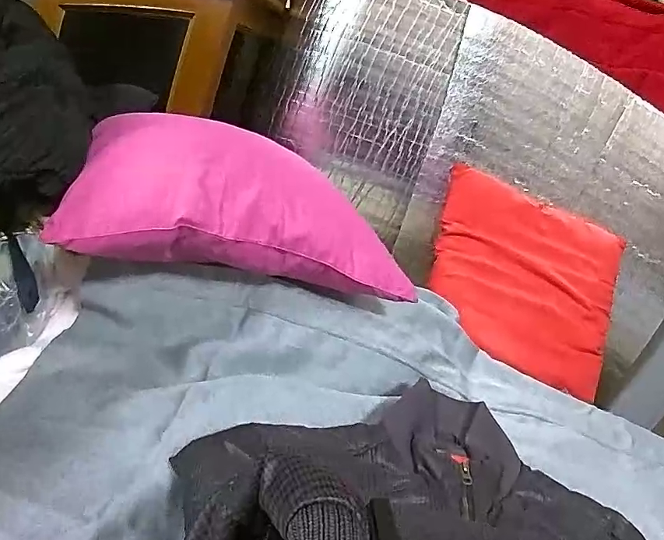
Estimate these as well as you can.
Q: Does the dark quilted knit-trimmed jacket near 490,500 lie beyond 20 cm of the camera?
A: Yep
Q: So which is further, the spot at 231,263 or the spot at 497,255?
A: The spot at 497,255
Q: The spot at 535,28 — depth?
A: ~80.0 cm
